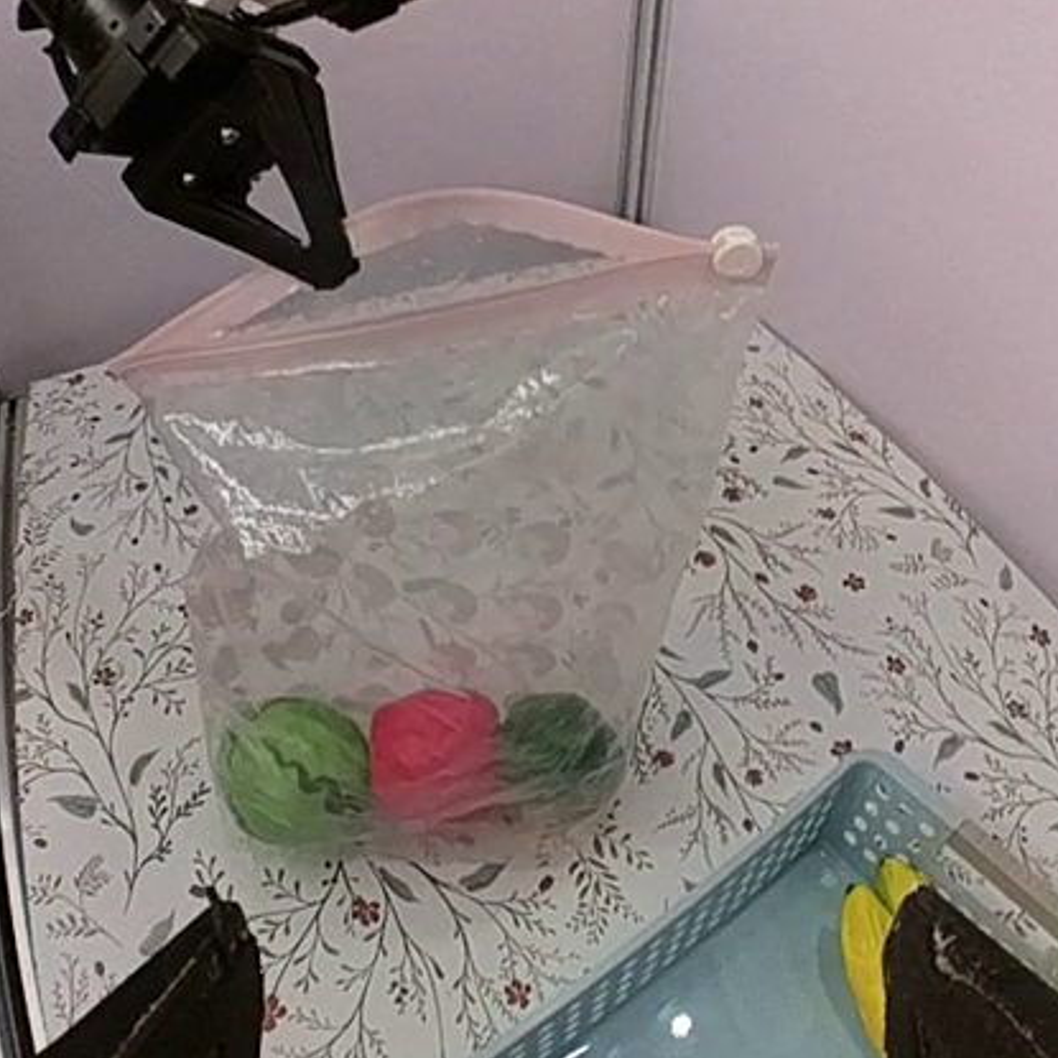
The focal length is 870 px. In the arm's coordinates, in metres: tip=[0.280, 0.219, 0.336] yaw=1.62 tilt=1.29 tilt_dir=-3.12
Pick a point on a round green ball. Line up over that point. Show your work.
Round green ball: pixel (291, 763)
Where the gripper would land: below the picture
Error right in the picture ~ -0.102 m
Error up in the picture ~ 0.153 m
Picture right, in the arm's axes = (cos(yaw), sin(yaw)) = (cos(1.62), sin(1.62)) = (-0.049, 0.999)
Picture up, in the arm's axes = (-sin(yaw), cos(yaw)) = (-0.999, -0.049)
Move = error right * picture right + error up * picture up = -0.102 * (-0.049, 0.999) + 0.153 * (-0.999, -0.049) = (-0.148, -0.109) m
New position = tip + move = (0.280, 0.219) + (-0.148, -0.109) = (0.132, 0.110) m
Length of the move = sqrt((-0.148)**2 + (-0.109)**2) = 0.184 m
Already lined up (within 0.02 m)? 0.184 >= 0.02, so no
